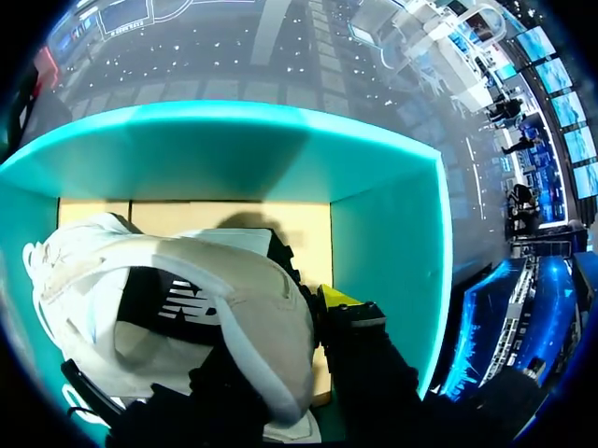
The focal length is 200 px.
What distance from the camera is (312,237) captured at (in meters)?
0.202

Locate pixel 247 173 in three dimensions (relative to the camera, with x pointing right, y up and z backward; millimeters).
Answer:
(-31, 24, -106)

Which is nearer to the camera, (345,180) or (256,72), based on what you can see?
(345,180)

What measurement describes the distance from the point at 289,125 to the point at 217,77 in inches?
8.59

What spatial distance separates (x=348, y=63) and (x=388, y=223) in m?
0.306

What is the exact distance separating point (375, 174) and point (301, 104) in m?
0.168

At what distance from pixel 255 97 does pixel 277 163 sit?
0.542 feet

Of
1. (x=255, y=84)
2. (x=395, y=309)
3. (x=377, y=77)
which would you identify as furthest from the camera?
(x=377, y=77)

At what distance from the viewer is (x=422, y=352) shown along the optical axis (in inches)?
3.31

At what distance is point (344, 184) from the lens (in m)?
0.136

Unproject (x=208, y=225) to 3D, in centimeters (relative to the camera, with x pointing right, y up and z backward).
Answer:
(-8.7, -0.9, -16.9)

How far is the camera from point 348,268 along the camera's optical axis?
0.176 metres

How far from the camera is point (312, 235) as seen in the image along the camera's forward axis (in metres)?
0.202

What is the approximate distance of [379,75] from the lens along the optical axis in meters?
0.292

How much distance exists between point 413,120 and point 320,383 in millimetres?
454

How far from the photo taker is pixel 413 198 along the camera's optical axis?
106 millimetres

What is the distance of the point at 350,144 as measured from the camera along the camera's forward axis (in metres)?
0.075

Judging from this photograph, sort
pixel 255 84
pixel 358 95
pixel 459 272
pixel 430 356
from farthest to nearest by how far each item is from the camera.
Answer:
pixel 459 272, pixel 358 95, pixel 255 84, pixel 430 356

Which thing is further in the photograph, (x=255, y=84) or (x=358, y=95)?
(x=358, y=95)

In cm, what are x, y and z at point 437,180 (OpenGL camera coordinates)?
(7.2, 1.9, -8.8)

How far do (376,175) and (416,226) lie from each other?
4.0 cm

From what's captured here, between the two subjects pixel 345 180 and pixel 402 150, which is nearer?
pixel 402 150

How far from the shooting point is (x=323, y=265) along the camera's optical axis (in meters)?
0.204
